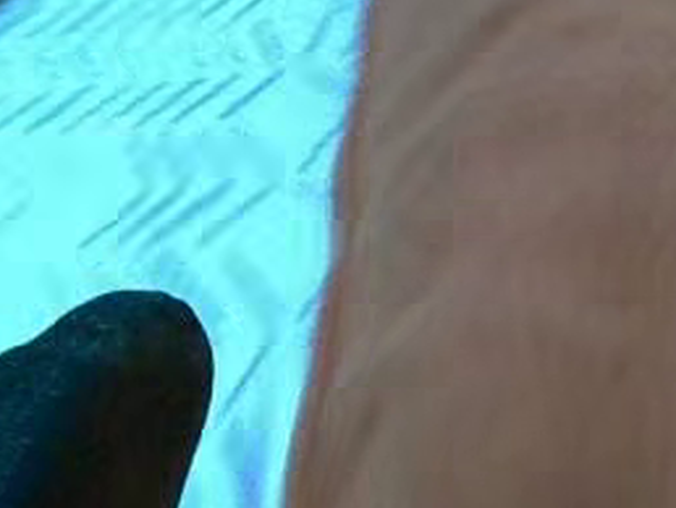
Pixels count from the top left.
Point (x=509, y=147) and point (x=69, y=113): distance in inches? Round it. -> 9 inches.
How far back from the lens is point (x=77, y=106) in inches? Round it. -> 17 inches.
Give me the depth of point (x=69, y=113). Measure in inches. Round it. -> 17 inches.
